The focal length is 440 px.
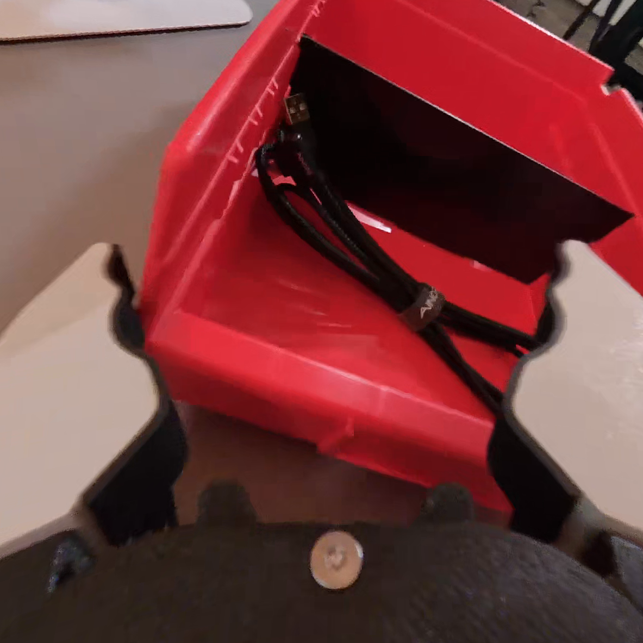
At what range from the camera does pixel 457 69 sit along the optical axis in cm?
28.7

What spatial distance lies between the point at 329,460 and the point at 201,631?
0.430 ft

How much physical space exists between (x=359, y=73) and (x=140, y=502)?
0.610 feet

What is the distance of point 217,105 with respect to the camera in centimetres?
10.5

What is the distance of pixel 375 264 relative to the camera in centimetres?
20.2

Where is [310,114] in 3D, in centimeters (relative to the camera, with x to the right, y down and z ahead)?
(-0.5, -10.4, 20.6)

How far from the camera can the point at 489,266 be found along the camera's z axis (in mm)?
258

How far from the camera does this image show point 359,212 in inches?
9.54

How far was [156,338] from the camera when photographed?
11.8 cm

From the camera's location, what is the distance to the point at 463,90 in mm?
297

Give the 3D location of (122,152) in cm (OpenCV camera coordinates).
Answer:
(-10.0, -8.8, 21.8)

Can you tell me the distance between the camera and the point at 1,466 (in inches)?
2.77

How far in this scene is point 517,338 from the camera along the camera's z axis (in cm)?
21.5

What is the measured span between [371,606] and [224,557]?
0.017 meters

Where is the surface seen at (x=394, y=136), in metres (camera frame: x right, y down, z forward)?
(0.037, -0.093, 0.205)
